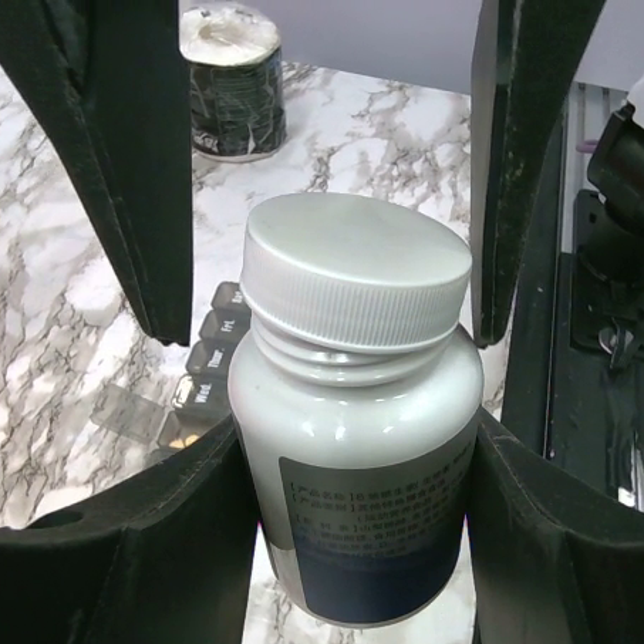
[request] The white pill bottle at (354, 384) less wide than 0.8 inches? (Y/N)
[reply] N
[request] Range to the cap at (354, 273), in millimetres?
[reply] It's 79 millimetres away.
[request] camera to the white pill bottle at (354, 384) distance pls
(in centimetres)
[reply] 8.9 centimetres from the camera.
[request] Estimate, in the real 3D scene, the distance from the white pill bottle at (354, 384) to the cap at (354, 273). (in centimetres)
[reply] Around 1.9 centimetres, point to point.
